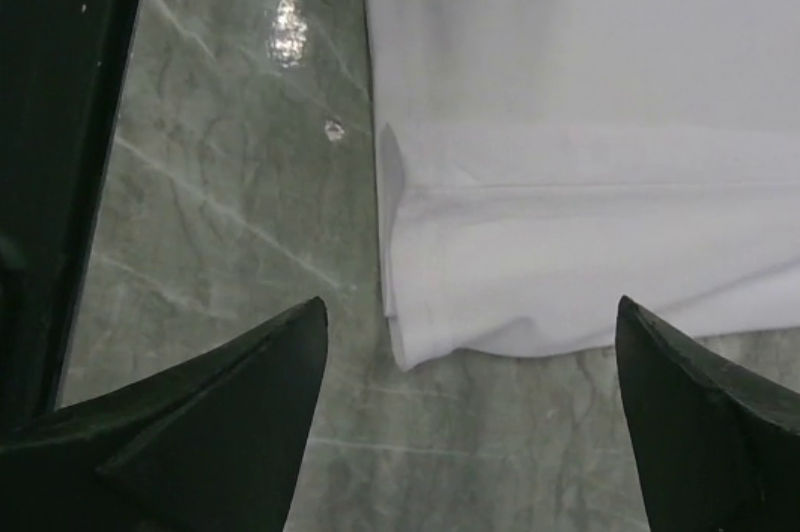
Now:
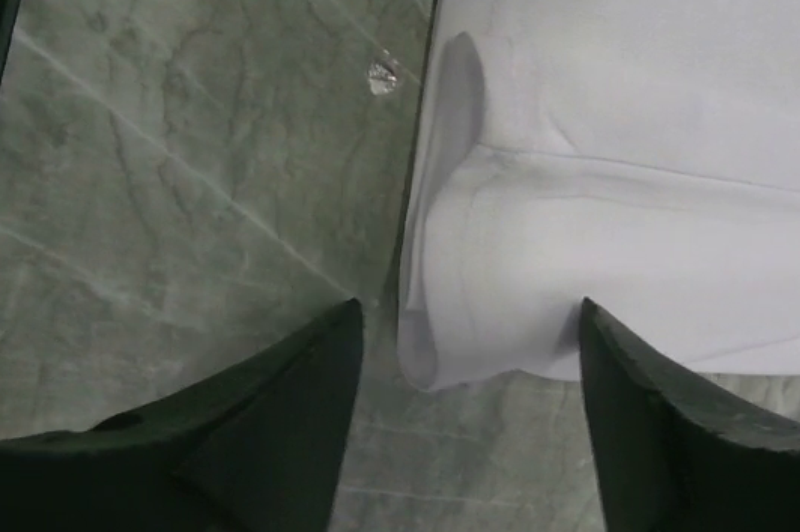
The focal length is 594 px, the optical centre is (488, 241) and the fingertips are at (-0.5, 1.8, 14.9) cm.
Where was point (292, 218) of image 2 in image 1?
[288, 232]
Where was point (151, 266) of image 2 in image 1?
[199, 276]
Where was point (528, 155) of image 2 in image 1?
[443, 190]
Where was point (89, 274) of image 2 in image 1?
[161, 285]
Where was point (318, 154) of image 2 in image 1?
[299, 185]
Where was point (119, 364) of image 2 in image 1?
[183, 350]
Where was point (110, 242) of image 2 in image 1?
[173, 262]
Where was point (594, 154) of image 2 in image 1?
[495, 182]
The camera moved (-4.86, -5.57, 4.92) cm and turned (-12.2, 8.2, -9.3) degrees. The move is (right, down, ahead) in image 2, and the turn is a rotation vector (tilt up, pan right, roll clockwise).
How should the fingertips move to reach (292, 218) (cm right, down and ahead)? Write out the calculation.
Same point in image 1: (288, 232)
Lens distortion: small
Without the rotation = (288, 232) rotated by (12.2, -8.2, 9.3) degrees = (195, 55)
Parallax in y = 55 - 218 = -163 px
Pixels from centre = 55 - 241 = -186 px
Depth = (focal length * move down - pixels from centre * move ahead) / parallax = (594 * (-5.57) - (-186) * 4.92) / (-163) = (-3308.58 - (-915.12)) / (-163) = -2393.46 / (-163) = 14.7 cm
Right of the camera = (x - centre x) * depth / focal length = (292 - 488) * 14.7 / 594 = -4.9 cm
Down from the camera = (y - centre y) * depth / focal length = (218 - 241) * 14.7 / 594 = -0.6 cm
From the fingertips = (right, down, depth) - fingertips = (-4.9, -0.6, 14.7) - (-0.5, 1.8, 14.9) = (-4.4, -2.4, -0.2) cm
Would closing now pinch that exact spot? no
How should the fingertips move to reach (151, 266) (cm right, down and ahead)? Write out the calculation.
Same point in image 1: (199, 276)
Lens distortion: small
Without the rotation = (199, 276) rotated by (12.2, -8.2, 9.3) degrees = (87, 86)
Parallax in y = 86 - 266 = -180 px
Pixels from centre = 86 - 241 = -155 px
Depth = (focal length * move down - pixels from centre * move ahead) / parallax = (594 * (-5.57) - (-155) * 4.92) / (-180) = (-3308.58 - (-762.6)) / (-180) = -2545.98 / (-180) = 14.1 cm
Right of the camera = (x - centre x) * depth / focal length = (151 - 488) * 14.1 / 594 = -8.0 cm
Down from the camera = (y - centre y) * depth / focal length = (266 - 241) * 14.1 / 594 = 0.6 cm
From the fingertips = (right, down, depth) - fingertips = (-8.0, 0.6, 14.1) - (-0.5, 1.8, 14.9) = (-7.5, -1.2, -0.8) cm
Would closing now pinch that exact spot? no
